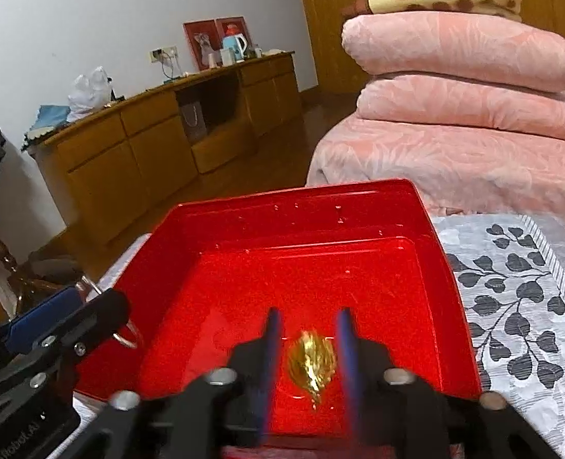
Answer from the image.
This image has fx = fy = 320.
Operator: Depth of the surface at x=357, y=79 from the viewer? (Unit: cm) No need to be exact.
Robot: About 343 centimeters
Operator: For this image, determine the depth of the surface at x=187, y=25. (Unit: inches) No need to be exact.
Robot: About 80 inches
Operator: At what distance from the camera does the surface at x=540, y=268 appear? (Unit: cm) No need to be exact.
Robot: About 22 centimeters
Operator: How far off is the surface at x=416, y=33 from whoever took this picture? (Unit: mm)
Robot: About 612 millimeters
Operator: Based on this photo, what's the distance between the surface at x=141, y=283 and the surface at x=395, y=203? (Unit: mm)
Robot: About 244 millimeters
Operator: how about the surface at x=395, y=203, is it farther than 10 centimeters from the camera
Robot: Yes
